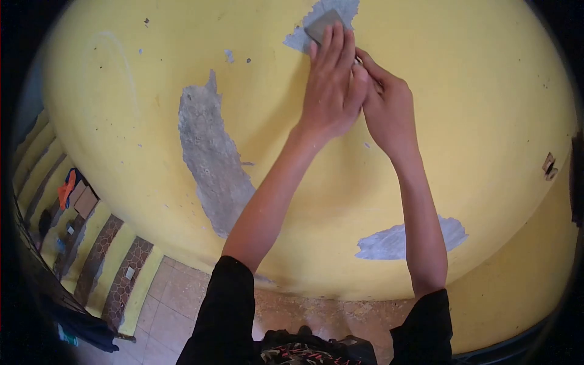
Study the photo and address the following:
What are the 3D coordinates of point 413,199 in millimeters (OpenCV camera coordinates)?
(142, 25, 200)

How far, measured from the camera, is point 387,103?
0.580 feet

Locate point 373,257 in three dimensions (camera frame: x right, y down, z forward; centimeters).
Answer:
(31.0, 32.4, 68.8)

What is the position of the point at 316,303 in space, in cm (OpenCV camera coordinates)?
(14.1, 101.6, 127.6)

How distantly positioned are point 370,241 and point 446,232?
30.3cm

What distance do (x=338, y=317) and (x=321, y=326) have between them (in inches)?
6.48

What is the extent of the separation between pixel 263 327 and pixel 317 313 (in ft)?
1.50

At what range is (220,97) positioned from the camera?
1.061ft

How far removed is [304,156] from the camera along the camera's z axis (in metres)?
0.25

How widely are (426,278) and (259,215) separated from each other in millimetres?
286

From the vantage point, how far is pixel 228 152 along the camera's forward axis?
1.381 ft

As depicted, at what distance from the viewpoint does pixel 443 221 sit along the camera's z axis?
0.46 m

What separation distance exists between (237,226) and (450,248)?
0.89 m

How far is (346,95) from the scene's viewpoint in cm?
20.1

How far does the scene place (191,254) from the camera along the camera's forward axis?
1.16 m

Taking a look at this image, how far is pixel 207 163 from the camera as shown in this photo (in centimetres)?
46.2

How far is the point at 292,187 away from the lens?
0.27 meters
